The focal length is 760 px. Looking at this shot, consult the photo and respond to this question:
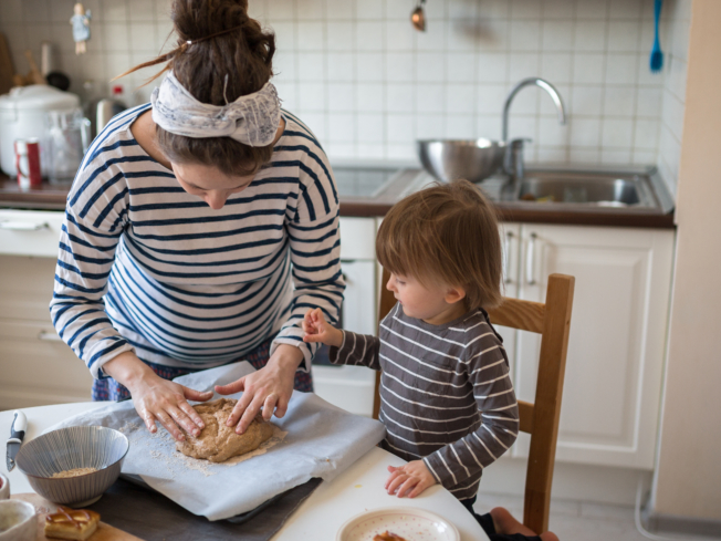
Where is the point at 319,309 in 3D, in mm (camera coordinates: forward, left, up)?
(1181, 65, -60)

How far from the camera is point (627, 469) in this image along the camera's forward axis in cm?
219

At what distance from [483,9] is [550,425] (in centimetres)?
170

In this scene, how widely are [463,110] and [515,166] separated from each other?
308mm

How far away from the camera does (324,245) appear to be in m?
1.28

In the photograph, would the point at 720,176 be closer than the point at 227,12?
No

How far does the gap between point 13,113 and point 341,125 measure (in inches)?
42.2

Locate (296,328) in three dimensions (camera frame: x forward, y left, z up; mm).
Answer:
(1218, 102, -92)

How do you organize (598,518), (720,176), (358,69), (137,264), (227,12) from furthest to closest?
(358,69), (598,518), (720,176), (137,264), (227,12)

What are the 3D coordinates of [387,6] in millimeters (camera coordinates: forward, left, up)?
(2511, -90, 877)

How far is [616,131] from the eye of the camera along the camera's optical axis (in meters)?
2.46

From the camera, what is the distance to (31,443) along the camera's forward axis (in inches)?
37.1

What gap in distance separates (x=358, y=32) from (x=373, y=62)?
109 millimetres

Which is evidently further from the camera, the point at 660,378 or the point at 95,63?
the point at 95,63

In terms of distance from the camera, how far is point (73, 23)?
2409 millimetres

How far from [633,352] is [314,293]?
1.10 m

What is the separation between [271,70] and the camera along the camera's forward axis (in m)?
1.02

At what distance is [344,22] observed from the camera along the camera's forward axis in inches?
101

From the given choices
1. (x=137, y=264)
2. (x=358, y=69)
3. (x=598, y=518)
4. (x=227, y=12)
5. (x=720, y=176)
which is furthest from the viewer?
(x=358, y=69)

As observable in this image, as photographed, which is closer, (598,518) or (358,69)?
(598,518)

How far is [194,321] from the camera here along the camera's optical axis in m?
1.30

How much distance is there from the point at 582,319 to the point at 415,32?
1.13 metres

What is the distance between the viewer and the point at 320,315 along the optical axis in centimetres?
119
